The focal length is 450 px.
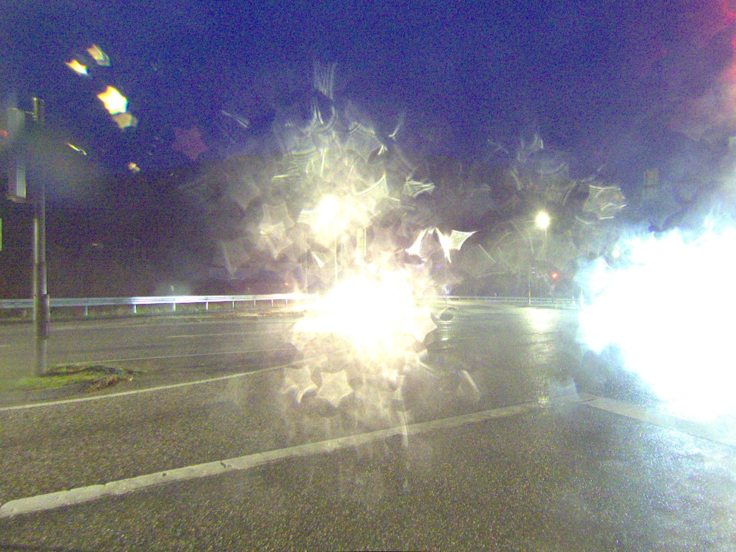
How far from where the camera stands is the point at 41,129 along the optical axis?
20.9 feet

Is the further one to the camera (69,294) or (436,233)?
(436,233)

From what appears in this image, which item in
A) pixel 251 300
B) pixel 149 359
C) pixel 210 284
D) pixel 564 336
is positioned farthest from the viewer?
pixel 210 284

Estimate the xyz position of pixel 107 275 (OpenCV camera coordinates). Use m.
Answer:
(-14.32, -0.02, 25.47)

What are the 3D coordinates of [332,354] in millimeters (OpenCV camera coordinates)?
(-655, 1415, 8482)

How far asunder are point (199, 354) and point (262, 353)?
3.65 feet

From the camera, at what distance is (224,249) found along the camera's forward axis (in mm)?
71656

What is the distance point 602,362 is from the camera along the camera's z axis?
26.3 ft

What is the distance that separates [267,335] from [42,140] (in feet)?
19.9

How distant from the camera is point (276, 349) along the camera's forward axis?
8.91 m

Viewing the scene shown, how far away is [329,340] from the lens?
10206 millimetres

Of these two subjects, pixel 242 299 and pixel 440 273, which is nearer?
pixel 440 273

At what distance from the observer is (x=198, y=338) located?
33.8 ft

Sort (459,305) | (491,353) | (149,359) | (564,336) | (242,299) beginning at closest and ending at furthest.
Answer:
(149,359)
(491,353)
(564,336)
(459,305)
(242,299)

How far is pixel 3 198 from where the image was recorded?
20.0 feet

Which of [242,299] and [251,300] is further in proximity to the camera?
[242,299]

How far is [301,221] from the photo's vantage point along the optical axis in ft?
64.3

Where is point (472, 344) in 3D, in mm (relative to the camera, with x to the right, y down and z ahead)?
(2276, 1436, 9773)

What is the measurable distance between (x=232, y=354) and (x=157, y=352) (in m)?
1.55

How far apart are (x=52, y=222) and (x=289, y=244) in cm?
1307

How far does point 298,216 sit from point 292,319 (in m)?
5.96

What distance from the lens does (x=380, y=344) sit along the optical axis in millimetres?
9647

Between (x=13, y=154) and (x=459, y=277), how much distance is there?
70.6 ft
